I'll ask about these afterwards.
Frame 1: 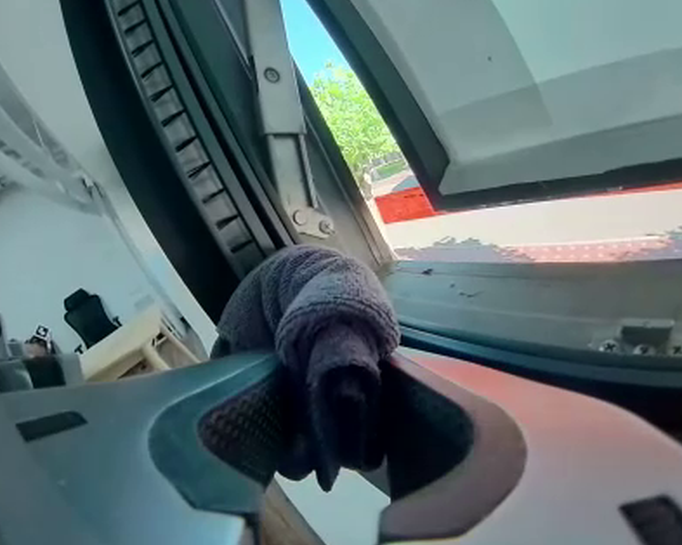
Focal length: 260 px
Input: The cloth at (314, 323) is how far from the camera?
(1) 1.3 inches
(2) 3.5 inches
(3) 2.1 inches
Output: 2
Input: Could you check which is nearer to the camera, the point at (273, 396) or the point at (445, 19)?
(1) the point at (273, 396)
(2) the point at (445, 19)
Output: 1
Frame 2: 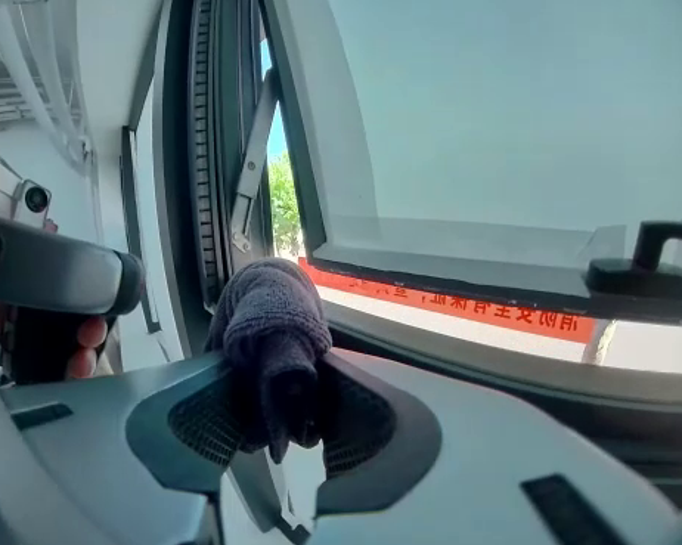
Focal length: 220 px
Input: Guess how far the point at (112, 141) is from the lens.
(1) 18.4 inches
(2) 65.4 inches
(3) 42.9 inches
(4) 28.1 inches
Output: 3
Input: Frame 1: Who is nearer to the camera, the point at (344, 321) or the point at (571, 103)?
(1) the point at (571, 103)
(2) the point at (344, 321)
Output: 2
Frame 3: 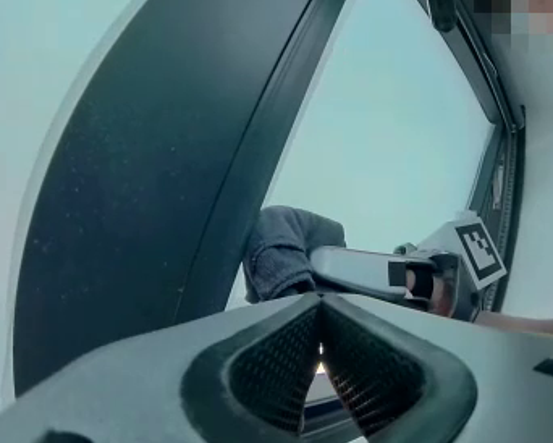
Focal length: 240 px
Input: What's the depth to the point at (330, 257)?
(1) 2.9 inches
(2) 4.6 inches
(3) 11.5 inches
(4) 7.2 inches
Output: 4
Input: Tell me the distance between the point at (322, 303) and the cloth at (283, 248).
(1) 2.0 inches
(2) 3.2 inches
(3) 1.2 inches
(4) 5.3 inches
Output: 2
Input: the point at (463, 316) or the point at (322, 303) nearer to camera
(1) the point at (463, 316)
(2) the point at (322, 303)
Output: 2
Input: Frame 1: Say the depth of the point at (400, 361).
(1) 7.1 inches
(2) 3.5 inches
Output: 2
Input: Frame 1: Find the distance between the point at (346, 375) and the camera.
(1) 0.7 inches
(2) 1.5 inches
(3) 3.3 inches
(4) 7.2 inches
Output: 3
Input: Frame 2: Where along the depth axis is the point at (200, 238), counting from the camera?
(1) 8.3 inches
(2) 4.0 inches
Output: 1
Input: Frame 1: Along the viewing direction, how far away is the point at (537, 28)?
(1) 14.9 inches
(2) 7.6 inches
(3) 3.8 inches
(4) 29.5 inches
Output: 3
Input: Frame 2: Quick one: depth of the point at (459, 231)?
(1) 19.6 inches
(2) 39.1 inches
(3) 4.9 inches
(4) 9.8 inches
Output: 4
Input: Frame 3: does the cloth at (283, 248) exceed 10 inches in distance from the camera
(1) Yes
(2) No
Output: 2
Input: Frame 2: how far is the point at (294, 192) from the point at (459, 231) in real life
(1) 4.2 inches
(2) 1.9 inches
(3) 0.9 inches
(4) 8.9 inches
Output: 4
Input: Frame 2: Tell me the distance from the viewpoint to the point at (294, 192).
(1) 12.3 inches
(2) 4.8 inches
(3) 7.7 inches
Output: 1
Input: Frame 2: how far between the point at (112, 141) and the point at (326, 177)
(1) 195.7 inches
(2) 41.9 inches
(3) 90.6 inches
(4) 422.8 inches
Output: 3
